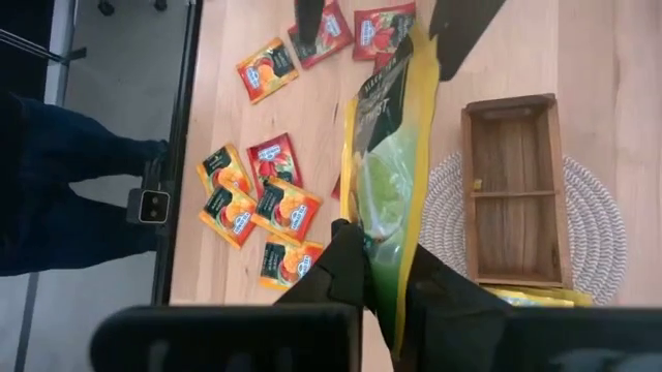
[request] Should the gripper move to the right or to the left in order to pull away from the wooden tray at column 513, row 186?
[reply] Left.
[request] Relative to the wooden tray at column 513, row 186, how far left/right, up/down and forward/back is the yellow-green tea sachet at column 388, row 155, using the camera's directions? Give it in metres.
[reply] Left: 0.167 meters, then up: 0.010 meters, then back: 0.245 meters.
